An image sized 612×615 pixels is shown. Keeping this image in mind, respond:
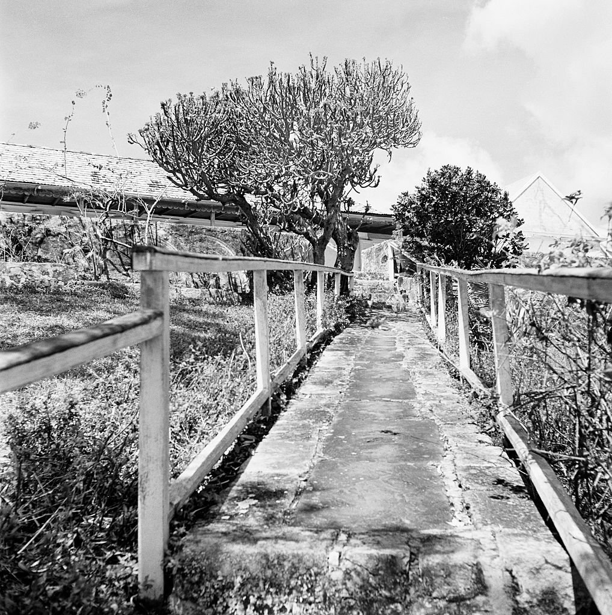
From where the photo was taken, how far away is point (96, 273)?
498 inches

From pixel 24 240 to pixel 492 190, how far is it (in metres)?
11.0

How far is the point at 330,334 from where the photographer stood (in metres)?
8.41

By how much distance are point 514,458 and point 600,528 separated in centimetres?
81

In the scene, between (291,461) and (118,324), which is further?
(291,461)

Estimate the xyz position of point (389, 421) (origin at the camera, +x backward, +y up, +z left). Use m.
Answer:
(-3.81, -0.71, -0.52)

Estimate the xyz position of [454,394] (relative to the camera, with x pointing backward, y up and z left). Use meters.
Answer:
(-4.49, -0.64, -1.09)

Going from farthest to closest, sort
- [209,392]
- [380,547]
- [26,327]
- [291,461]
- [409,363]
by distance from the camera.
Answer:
[26,327] > [409,363] > [209,392] > [291,461] > [380,547]

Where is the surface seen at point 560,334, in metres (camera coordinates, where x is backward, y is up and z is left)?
(-2.61, -0.11, -1.09)

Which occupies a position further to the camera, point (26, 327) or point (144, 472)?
point (26, 327)

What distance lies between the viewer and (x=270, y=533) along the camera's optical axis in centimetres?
218

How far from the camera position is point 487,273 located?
10.0 ft

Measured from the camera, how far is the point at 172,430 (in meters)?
3.29

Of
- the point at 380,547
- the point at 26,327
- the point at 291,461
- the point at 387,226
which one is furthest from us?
the point at 387,226

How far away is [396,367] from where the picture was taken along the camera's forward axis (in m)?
5.92

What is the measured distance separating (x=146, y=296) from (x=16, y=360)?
82 cm

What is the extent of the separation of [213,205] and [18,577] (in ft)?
57.8

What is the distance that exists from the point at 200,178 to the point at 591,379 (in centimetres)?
1436

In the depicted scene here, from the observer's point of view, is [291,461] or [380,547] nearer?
[380,547]

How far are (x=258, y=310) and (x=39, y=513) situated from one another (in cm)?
180

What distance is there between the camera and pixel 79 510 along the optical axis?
88.7 inches

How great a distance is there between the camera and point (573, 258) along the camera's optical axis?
2248 millimetres

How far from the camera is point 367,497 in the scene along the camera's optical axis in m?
2.55
